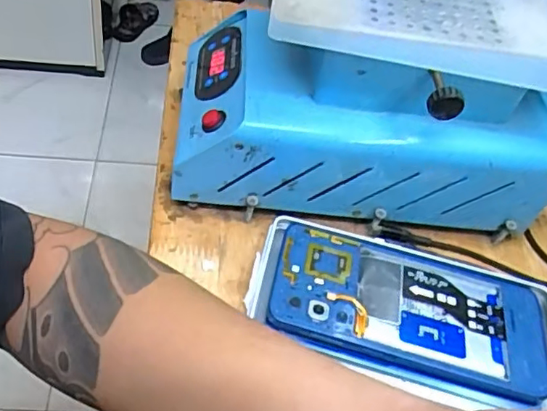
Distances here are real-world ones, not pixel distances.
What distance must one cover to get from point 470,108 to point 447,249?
0.331ft

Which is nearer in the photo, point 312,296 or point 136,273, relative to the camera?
point 136,273

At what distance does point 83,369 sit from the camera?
265 millimetres

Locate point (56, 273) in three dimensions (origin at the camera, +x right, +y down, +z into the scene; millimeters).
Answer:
(-109, 34, 281)

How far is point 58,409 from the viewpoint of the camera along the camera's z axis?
0.996m

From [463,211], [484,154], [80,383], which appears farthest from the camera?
[463,211]

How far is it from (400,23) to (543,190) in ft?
0.469

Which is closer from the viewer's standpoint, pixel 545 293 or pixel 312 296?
pixel 312 296

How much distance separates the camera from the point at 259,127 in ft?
1.104

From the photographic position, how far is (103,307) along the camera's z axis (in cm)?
26.2

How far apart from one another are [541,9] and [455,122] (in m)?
0.079

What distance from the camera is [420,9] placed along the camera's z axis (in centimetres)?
34.0

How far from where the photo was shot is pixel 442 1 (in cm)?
34.9

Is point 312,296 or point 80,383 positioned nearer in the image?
point 80,383

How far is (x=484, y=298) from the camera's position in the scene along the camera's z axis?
0.373 meters

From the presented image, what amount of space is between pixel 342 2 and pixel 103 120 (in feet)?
4.070

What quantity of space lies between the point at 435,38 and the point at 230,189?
0.491 feet

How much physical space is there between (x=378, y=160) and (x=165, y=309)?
0.535 feet

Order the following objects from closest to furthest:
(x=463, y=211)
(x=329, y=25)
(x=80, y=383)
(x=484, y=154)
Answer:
(x=80, y=383) → (x=329, y=25) → (x=484, y=154) → (x=463, y=211)

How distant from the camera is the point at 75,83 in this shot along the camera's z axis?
62.55 inches

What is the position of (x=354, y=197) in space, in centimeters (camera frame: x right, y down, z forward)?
(5.2, -0.5, 38.1)

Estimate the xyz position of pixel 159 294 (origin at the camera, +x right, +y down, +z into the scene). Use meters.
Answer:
(-0.053, 0.042, 0.267)

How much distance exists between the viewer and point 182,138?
0.363m
